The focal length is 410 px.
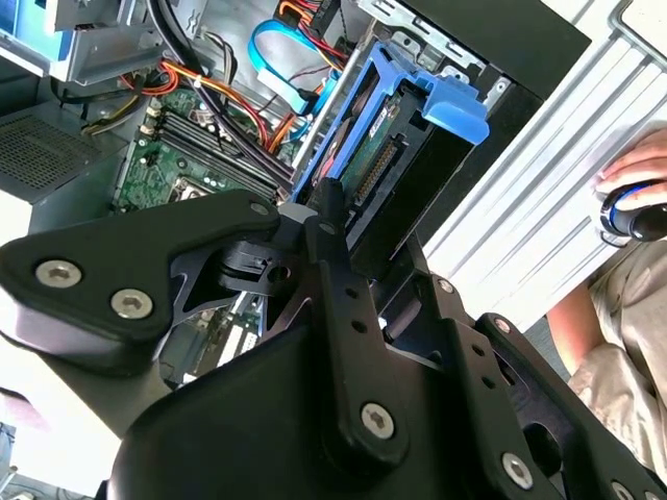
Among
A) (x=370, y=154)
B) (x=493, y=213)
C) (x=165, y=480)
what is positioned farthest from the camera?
(x=493, y=213)

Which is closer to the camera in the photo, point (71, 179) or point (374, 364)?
point (374, 364)

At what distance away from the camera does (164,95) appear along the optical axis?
1.297 feet

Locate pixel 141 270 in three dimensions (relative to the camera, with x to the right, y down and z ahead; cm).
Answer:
(-3.5, 0.4, 7.4)

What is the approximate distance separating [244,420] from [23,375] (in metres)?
0.036

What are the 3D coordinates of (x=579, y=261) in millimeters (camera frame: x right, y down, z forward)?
(287, 17, 476)

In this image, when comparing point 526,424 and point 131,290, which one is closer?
point 131,290

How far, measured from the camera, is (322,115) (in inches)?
10.56

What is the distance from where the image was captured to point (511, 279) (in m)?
0.497

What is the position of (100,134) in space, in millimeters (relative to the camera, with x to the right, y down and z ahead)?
(-236, -115, 416)

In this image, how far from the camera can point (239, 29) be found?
1.232ft

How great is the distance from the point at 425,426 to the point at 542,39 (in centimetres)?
21.7

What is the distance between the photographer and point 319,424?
6.7 cm

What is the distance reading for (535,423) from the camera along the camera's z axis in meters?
0.100

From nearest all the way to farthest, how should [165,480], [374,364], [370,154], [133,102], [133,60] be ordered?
[165,480]
[374,364]
[370,154]
[133,60]
[133,102]

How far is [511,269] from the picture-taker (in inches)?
19.26

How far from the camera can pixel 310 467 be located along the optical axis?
60mm

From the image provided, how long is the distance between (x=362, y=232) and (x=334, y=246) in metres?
0.022

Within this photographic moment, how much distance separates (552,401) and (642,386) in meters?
0.610

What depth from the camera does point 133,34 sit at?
305mm

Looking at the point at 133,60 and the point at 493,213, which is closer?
the point at 133,60

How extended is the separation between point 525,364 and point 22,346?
0.349ft
